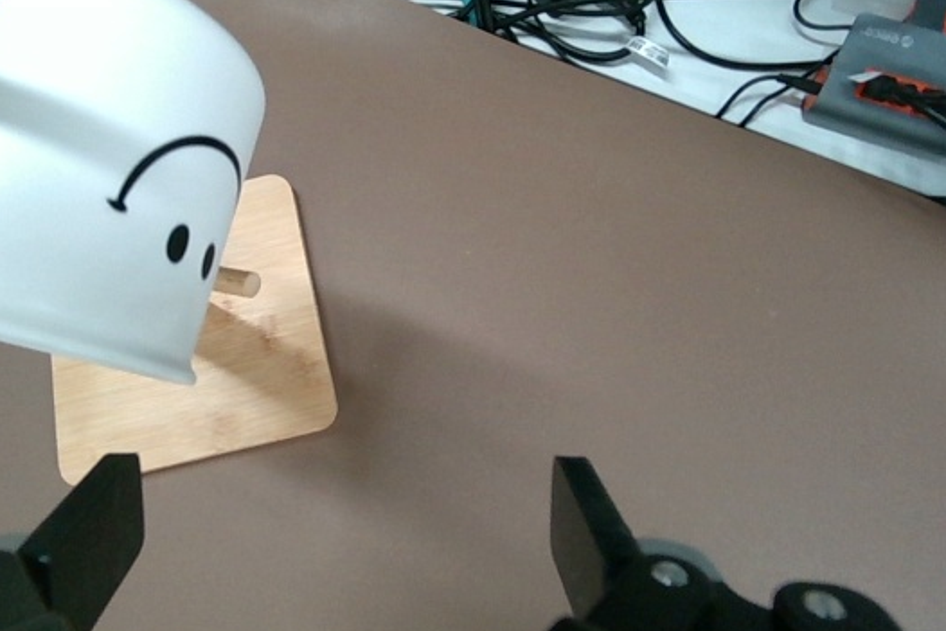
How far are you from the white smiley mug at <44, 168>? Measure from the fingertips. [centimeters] 9.9
